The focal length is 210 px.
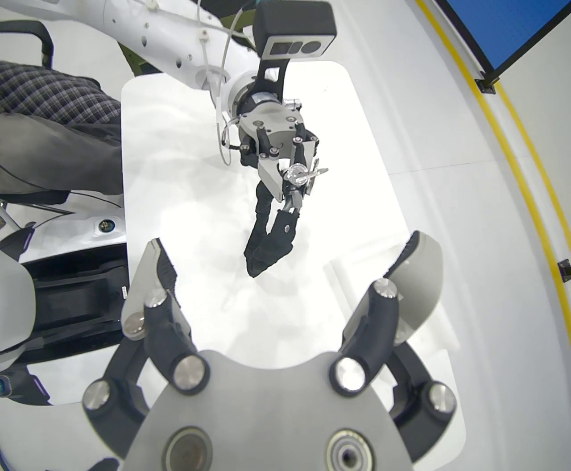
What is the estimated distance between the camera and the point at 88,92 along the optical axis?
55.3 centimetres

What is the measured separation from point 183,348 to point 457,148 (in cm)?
188.1

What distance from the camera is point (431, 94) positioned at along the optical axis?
4.747ft

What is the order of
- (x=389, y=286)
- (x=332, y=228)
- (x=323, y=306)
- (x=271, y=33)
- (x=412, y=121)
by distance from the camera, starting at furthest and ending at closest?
(x=412, y=121), (x=332, y=228), (x=323, y=306), (x=271, y=33), (x=389, y=286)

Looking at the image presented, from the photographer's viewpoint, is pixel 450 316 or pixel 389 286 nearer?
pixel 389 286

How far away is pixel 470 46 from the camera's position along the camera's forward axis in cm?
163.3

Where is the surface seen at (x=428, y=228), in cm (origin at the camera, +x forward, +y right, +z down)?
(118.9, 86.4, 1.8)

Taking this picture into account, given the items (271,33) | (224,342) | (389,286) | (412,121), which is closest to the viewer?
(389,286)

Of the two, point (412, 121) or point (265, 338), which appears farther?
point (412, 121)

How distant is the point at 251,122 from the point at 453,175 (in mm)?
1581

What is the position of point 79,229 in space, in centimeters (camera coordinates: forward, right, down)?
(65.1, -63.4, 1.2)

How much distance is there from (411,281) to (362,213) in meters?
0.433

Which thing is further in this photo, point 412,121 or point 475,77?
point 475,77

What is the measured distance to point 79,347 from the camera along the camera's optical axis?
60.2 centimetres

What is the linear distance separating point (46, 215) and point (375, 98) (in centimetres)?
177.0

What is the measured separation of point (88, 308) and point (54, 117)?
1.892 ft

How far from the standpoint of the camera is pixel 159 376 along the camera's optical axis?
364 mm

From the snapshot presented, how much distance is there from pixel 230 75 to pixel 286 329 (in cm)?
43.3

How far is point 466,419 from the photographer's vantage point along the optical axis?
97.0cm

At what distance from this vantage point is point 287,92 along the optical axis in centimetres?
54.1

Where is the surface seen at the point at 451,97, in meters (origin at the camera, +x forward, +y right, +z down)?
(1.475, 1.285, -0.950)

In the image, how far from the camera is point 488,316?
1.115 metres

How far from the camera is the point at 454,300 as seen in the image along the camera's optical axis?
1111 millimetres
